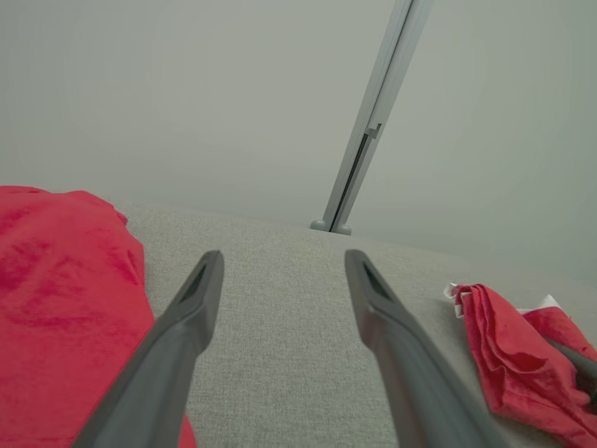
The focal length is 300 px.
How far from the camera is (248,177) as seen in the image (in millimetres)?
722

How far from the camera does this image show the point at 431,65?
0.65m

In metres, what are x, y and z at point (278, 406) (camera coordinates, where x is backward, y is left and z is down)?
(-0.189, 0.012, 0.116)

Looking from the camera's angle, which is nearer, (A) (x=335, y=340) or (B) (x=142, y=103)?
(A) (x=335, y=340)

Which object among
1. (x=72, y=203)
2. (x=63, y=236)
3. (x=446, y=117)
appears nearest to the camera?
(x=63, y=236)

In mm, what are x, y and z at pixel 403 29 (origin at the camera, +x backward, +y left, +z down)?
(-619, -210, -388)

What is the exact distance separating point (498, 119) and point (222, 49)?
2.064 ft

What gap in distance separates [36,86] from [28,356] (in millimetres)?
656

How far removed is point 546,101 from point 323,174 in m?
0.54

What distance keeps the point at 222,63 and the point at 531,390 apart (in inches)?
26.33

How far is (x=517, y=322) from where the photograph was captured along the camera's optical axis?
10.45 inches

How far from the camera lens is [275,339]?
9.23 inches

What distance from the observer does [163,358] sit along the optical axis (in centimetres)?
6.3

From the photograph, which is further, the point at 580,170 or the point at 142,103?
the point at 580,170

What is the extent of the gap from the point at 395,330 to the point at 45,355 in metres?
0.20

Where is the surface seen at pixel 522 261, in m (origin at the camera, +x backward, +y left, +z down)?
(-0.926, -0.679, 0.112)

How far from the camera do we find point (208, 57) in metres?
0.60

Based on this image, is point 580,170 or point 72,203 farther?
point 580,170

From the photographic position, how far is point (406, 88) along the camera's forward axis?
2.189 feet

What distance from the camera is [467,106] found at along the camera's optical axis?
2.282 feet

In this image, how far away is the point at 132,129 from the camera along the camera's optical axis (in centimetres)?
64.3

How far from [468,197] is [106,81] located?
875 millimetres

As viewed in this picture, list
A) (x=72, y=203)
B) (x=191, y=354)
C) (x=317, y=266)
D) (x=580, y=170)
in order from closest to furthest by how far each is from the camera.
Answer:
(x=191, y=354) → (x=72, y=203) → (x=317, y=266) → (x=580, y=170)
